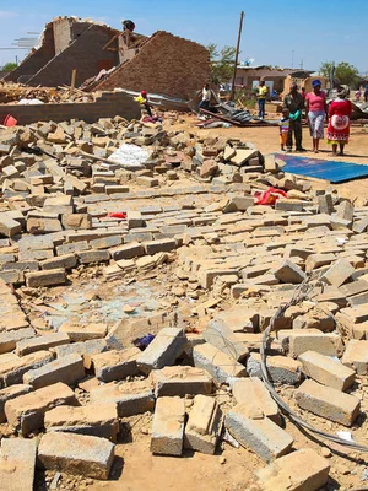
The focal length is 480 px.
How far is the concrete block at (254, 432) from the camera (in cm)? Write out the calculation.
Edge pixels: (229, 411), (285, 453)
True size ≈ 39.0 cm
Size in pixels = sqrt((285 - 229)^2 + (453 - 411)^2) = 70 px
Depth = focal length * true size / size in pixels = 480 * 39.0 / 70 = 267.4 cm
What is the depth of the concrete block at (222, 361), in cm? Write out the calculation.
Edge pixels: (194, 345), (240, 377)
True size ≈ 37.8 cm
Size in pixels = sqrt((240 - 194)^2 + (377 - 345)^2) = 56 px
Depth = focal length * true size / size in pixels = 480 * 37.8 / 56 = 324.0 cm
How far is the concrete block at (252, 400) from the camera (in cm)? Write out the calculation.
Edge pixels: (249, 377), (280, 425)
True size ≈ 34.8 cm
Size in pixels = sqrt((280 - 249)^2 + (425 - 377)^2) = 57 px
Depth = focal length * true size / size in pixels = 480 * 34.8 / 57 = 293.1 cm
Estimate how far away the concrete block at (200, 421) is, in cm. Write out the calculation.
Edge pixels: (210, 396), (198, 452)
True size ≈ 31.9 cm
Size in pixels = sqrt((210 - 198)^2 + (452 - 396)^2) = 57 px
Depth = focal length * true size / size in pixels = 480 * 31.9 / 57 = 268.6 cm
